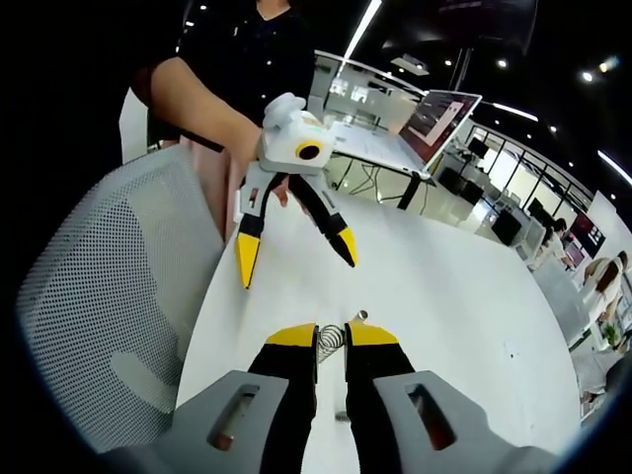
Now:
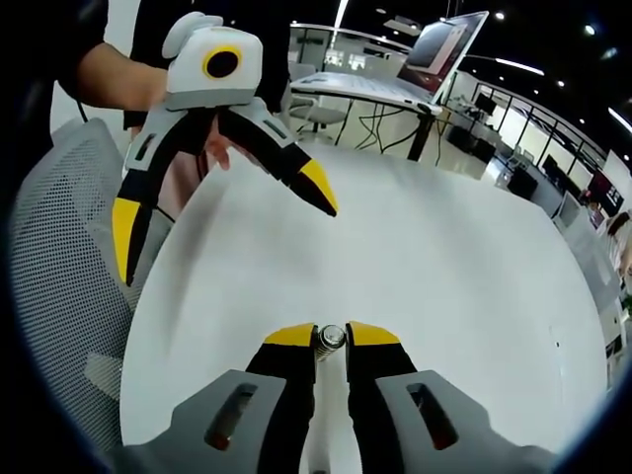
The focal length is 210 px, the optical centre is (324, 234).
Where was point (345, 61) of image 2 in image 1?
[348, 92]
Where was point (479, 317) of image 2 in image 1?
[442, 326]
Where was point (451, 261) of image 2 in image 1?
[424, 288]
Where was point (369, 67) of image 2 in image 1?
[371, 101]
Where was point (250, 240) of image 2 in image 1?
[292, 263]
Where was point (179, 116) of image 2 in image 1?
[271, 176]
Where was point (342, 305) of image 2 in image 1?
[353, 309]
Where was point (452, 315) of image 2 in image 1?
[422, 322]
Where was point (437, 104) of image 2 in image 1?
[428, 171]
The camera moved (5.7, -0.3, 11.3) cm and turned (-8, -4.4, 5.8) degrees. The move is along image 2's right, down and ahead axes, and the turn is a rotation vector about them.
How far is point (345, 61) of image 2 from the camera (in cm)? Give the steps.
In image 1: (348, 92)
Lens distortion: too large to triangulate
Depth ≈ 355.5 cm
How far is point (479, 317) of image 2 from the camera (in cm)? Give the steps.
In image 1: (442, 326)
Lens distortion: too large to triangulate
Depth ≈ 18.3 cm
